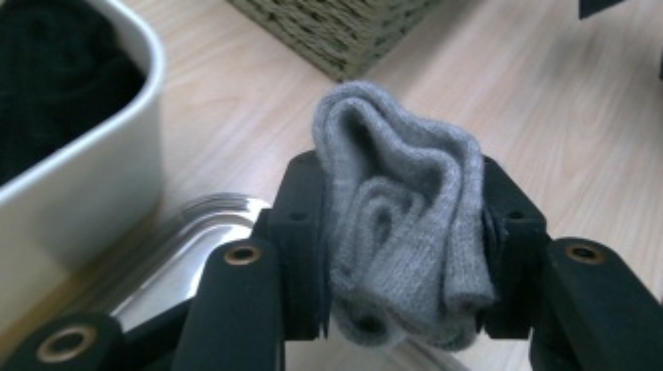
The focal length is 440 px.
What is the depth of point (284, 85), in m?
0.232
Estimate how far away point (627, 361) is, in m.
0.049
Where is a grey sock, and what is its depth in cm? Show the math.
Pixel: (402, 161)
Endpoints: (393, 99), (414, 335)
Apparent span = sqrt((414 - 393)^2 + (335 - 99)^2) = 237 px
True span ≈ 4.9 cm
Depth = focal length * true span / apparent span = 440 * 4.9 / 237 = 9.1 cm
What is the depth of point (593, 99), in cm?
29.6
